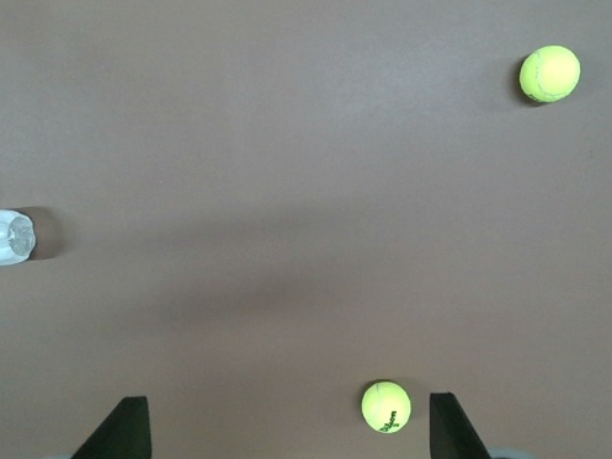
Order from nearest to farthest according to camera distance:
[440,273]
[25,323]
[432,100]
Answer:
[432,100] → [440,273] → [25,323]

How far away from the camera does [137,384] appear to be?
722 millimetres

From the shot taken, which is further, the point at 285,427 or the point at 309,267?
the point at 285,427

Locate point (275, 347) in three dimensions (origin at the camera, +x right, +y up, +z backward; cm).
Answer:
(-4.4, -17.2, -69.6)

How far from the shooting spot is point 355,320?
680 millimetres

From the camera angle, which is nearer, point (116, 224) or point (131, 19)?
point (131, 19)

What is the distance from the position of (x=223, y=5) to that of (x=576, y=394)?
73.3 centimetres

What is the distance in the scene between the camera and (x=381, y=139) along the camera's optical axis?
629 millimetres

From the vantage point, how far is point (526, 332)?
2.188 feet

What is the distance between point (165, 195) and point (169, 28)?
0.22m

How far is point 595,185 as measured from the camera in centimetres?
62.1

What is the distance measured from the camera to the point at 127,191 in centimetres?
66.6

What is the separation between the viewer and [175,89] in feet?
2.08

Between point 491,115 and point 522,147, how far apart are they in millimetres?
60

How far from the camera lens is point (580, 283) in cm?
64.8

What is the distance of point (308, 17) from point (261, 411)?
0.56 metres

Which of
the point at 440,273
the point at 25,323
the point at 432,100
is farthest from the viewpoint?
the point at 25,323

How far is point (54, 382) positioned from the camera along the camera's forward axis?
730mm

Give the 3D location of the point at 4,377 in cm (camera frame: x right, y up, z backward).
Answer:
(-45.9, -22.5, -73.4)

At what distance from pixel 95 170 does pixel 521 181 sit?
580mm

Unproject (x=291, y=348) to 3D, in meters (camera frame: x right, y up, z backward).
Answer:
(-0.021, -0.174, -0.694)

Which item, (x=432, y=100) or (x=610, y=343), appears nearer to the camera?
(x=432, y=100)

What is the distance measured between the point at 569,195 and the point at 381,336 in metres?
0.32
